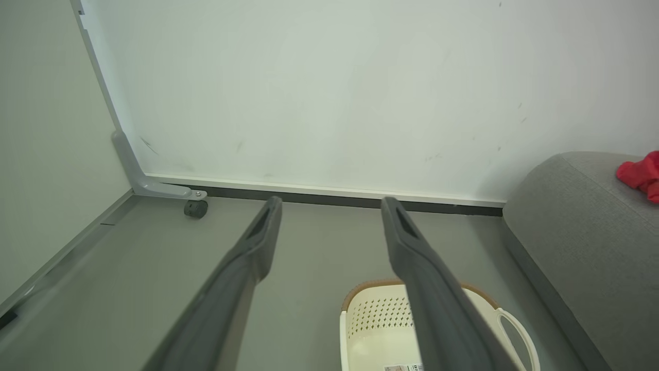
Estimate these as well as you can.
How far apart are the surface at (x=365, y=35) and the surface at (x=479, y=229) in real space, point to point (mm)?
distance from the surface at (x=365, y=35) to the surface at (x=479, y=229) is roughly 688 mm

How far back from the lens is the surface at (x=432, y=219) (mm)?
The distance between the lens and the surface at (x=432, y=219) is 841 mm.

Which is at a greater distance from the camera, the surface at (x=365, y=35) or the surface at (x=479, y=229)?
Of the surface at (x=365, y=35) and the surface at (x=479, y=229), the one with the larger depth is the surface at (x=479, y=229).

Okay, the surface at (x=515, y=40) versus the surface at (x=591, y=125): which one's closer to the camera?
Between the surface at (x=515, y=40) and the surface at (x=591, y=125), the one closer to the camera is the surface at (x=515, y=40).

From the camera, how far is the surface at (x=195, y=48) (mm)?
The camera depth at the surface at (x=195, y=48) is 562 mm.

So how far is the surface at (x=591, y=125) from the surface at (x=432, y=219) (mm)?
The segment joining the surface at (x=591, y=125) and the surface at (x=432, y=219) has a length of 525 mm.

